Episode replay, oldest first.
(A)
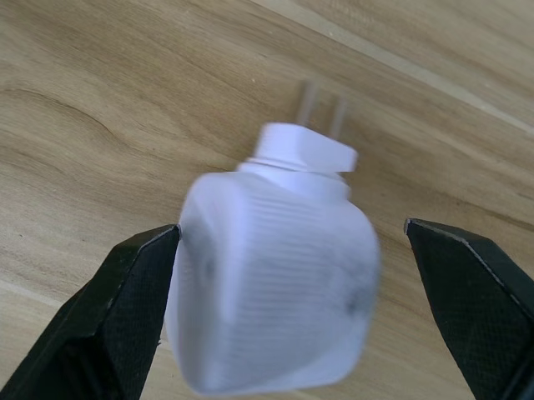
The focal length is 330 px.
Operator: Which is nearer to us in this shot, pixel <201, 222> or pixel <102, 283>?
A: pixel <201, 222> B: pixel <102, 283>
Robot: B
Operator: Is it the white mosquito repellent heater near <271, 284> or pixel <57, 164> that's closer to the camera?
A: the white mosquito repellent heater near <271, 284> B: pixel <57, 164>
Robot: A
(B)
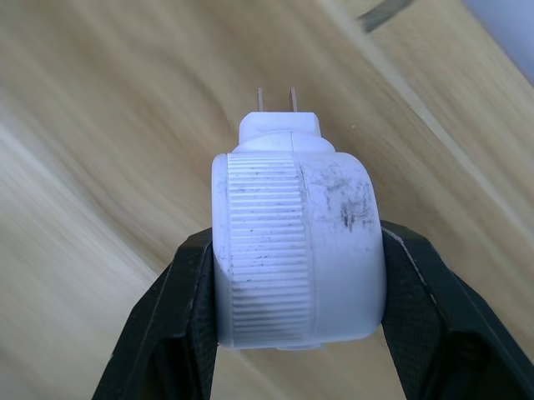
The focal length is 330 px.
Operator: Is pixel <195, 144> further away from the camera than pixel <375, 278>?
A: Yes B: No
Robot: A
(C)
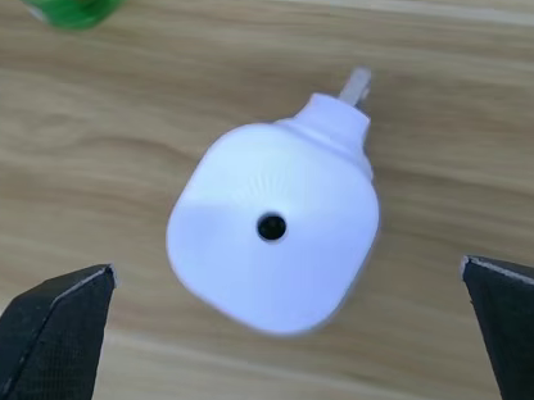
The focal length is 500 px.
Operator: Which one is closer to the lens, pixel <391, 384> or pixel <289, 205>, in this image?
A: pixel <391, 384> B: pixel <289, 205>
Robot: B
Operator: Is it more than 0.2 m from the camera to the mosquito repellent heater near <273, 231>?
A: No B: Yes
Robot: A
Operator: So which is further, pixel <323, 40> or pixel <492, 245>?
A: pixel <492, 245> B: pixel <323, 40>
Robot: B
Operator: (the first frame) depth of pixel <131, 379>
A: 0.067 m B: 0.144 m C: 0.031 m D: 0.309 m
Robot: A
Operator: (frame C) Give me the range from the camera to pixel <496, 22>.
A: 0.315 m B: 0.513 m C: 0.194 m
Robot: C
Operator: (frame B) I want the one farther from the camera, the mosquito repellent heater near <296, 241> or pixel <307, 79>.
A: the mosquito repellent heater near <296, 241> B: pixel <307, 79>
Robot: B
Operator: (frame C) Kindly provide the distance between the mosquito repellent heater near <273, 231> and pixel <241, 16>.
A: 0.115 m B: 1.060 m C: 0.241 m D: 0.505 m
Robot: A
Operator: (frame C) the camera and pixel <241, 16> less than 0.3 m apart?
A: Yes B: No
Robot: A
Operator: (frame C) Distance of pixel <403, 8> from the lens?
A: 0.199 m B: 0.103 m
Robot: A
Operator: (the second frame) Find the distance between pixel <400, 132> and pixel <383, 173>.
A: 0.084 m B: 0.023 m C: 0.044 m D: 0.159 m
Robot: B
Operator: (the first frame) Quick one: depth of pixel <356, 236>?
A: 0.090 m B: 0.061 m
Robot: A
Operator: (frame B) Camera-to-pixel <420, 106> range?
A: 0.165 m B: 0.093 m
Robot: A
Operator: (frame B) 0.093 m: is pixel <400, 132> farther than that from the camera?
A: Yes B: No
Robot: A
